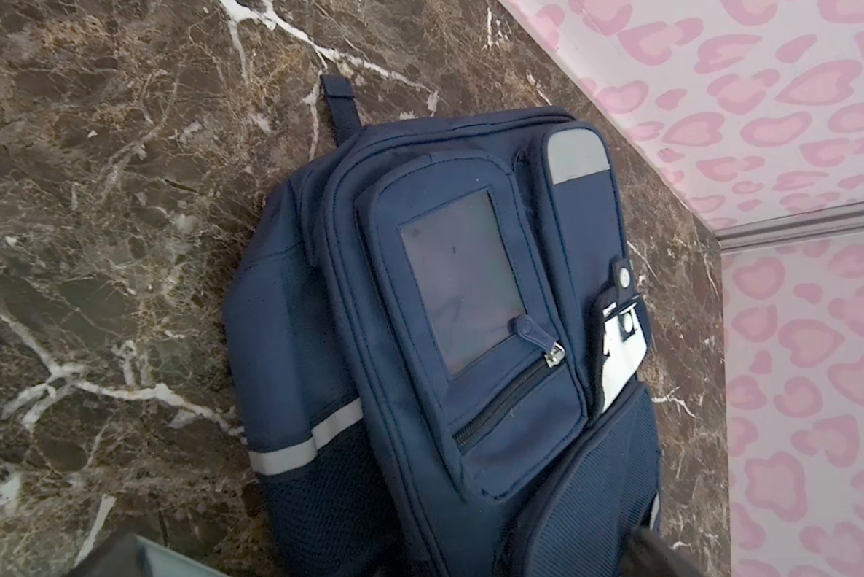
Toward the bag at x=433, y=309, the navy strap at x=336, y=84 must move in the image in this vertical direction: down.
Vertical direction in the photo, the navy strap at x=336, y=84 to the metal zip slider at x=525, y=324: down.
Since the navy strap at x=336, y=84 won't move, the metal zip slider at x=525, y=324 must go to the left in the image to meet it.
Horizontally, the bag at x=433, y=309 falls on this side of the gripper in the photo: right
